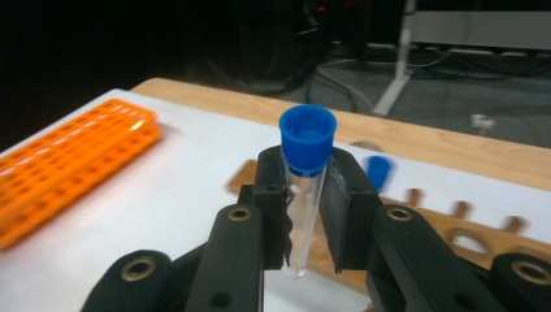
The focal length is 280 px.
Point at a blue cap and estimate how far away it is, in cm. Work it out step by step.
Location: (307, 121)
Edges: (307, 104), (307, 174)
Apparent span = 174 - 104 = 70 px
Physical span: about 1.9 cm
Distance = focal length * physical span / apparent span = 280 * 1.9 / 70 = 7.6 cm
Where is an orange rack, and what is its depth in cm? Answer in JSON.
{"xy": [53, 169], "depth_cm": 34.3}
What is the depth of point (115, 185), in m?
0.378
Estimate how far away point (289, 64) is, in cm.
162.3
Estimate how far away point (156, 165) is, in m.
0.397
